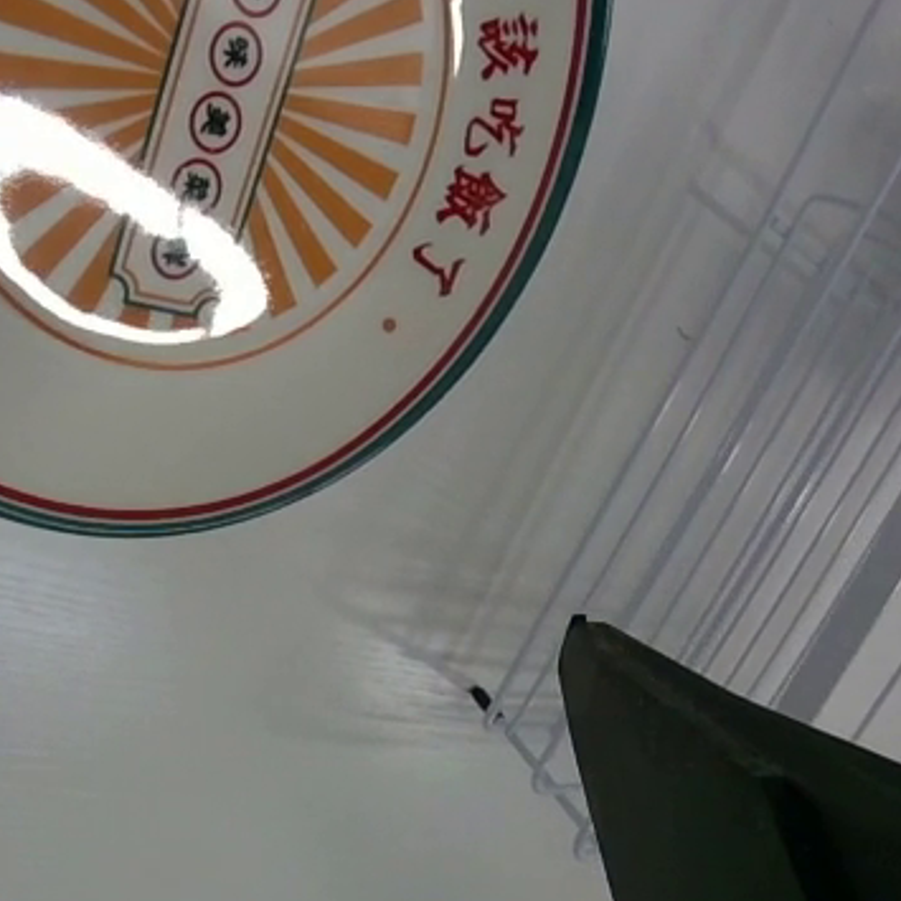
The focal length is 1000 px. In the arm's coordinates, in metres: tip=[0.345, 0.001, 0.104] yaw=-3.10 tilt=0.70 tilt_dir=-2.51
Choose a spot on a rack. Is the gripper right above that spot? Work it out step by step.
Rack: at (800, 526)
Spot straight below the gripper: (36, 432)
Error right in the image ≈ 0.362 m
Error up in the image ≈ -0.149 m
Image right, in the arm's axes = (cos(yaw), sin(yaw)) = (cos(-3.10), sin(-3.10)) = (-0.999, -0.042)
Image up, in the arm's axes = (-sin(yaw), cos(yaw)) = (0.042, -0.999)
Move = error right × image right + error up × image up = 0.362 × (-0.999, -0.042) + (-0.149) × (0.042, -0.999) = (-0.368, 0.134) m
New position = tip + move = (0.345, 0.001) + (-0.368, 0.134) = (-0.023, 0.135) m
Length of the move = √((-0.368)² + 0.134²) = 0.392 m
Lined up (within 0.02 m)? 0.392 ≥ 0.02, so no
